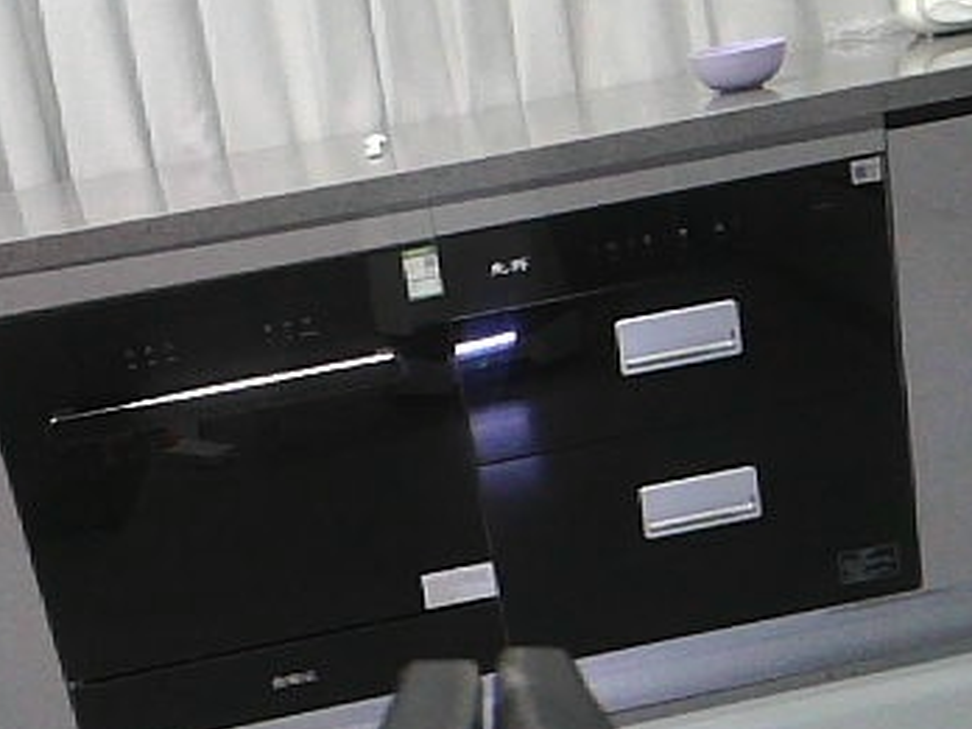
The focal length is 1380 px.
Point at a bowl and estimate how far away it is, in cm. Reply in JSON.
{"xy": [741, 65], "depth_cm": 184.0}
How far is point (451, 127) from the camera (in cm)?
209.8
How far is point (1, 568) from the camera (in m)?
1.773
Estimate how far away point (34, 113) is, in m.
2.264
